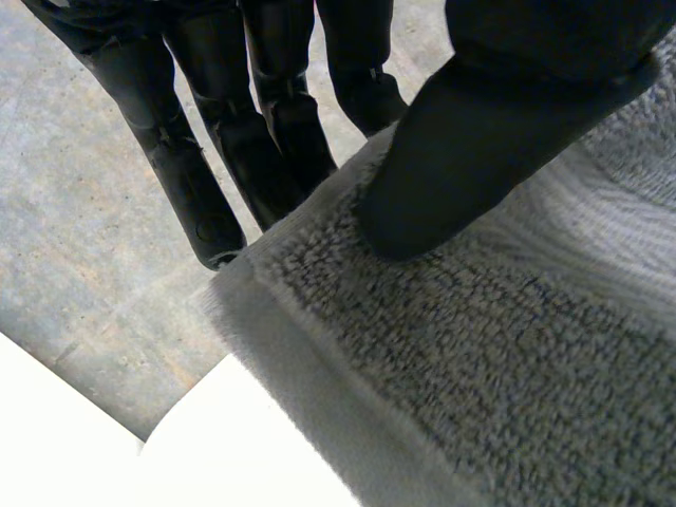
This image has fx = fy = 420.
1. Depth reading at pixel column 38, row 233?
45.4 cm
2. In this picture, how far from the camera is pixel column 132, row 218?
47.5 cm
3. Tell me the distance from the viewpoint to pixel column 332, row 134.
51.9 cm
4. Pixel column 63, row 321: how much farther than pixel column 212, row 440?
10.8 cm
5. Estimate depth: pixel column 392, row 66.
52.4 cm
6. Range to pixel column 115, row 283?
48.1 cm
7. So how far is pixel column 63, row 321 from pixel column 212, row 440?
24.8 cm
